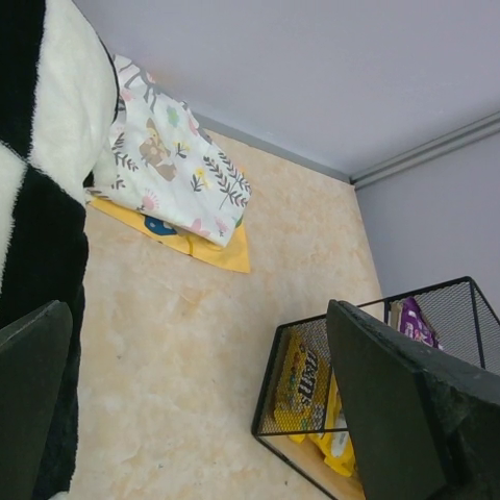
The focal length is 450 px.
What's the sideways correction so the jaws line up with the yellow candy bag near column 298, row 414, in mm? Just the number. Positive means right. +117
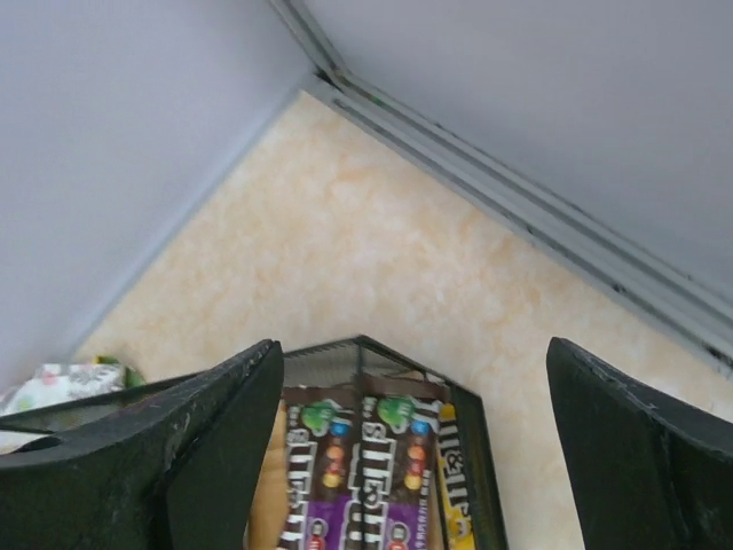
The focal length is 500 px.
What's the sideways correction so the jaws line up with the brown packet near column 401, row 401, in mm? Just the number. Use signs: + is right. -12
